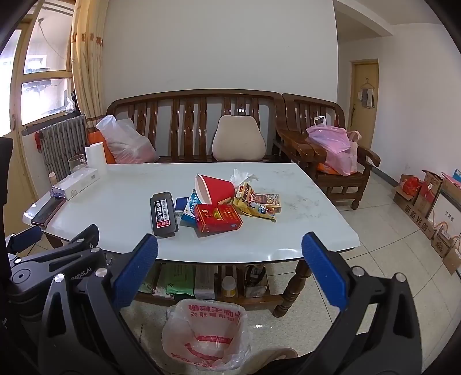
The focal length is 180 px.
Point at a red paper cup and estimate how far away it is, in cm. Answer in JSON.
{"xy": [212, 190], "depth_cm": 39.0}
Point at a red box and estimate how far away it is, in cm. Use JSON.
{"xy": [212, 218], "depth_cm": 33.2}
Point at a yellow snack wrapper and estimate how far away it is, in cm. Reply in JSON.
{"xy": [242, 202], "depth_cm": 39.7}
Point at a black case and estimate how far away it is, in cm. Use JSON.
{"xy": [162, 208], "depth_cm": 35.3}
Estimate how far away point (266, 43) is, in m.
1.22
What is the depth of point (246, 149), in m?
1.32
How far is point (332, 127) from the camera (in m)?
1.03
